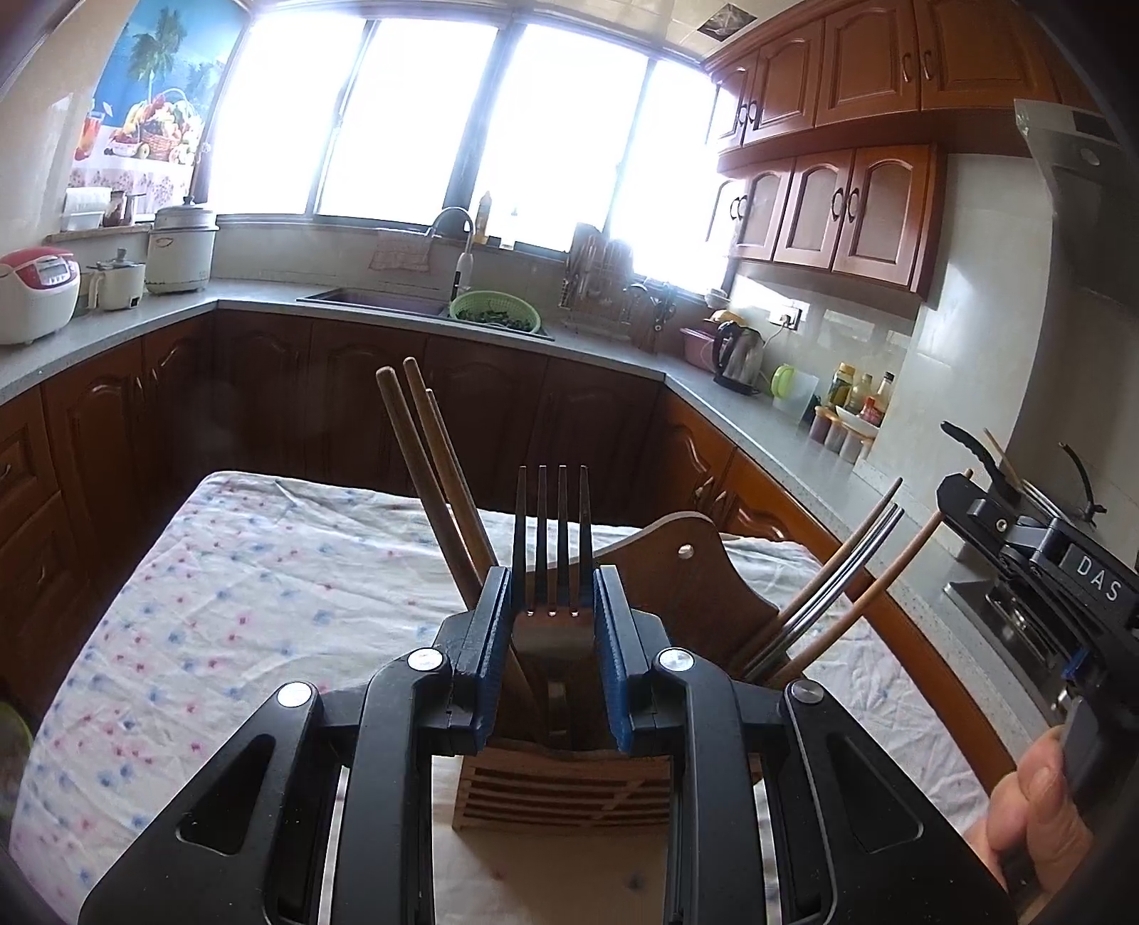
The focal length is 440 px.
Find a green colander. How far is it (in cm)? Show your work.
Pixel: (495, 310)
Edge pixels: (452, 301), (540, 317)
Size in pixels = √((540 − 452)² + (317 − 301)²) = 89 px
Physical size ≈ 30.7 cm
Depth = focal length × physical size ÷ size in pixels = 440 × 30.7 ÷ 89 = 151.8 cm
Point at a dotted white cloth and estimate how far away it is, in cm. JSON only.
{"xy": [250, 605], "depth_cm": 26.4}
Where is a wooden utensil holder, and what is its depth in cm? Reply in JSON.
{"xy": [569, 789], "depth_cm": 14.4}
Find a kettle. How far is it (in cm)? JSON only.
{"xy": [740, 356], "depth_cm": 134.5}
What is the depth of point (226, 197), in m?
1.365
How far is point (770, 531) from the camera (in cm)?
75.5
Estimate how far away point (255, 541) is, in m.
0.322
